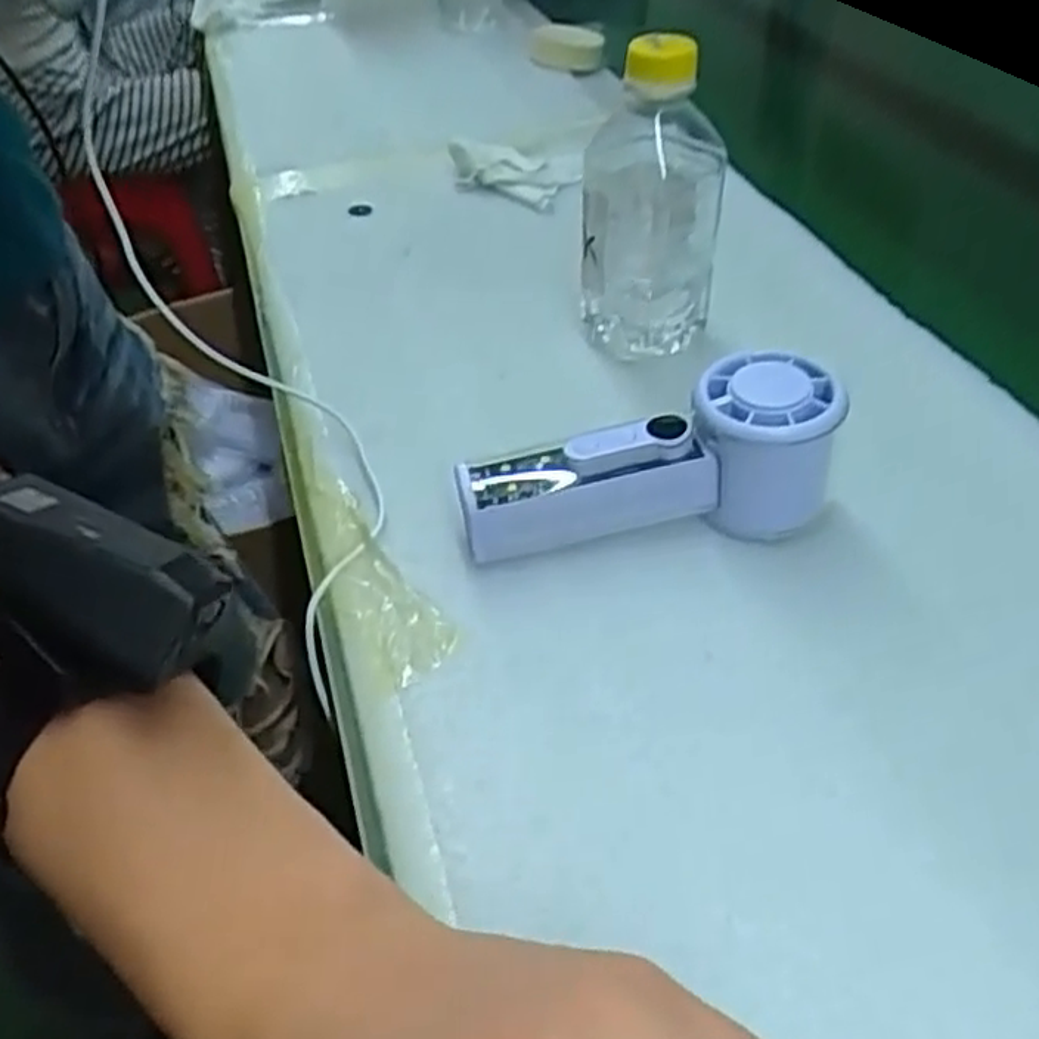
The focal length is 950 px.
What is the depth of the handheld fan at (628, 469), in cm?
38.0
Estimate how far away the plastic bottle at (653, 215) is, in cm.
45.3
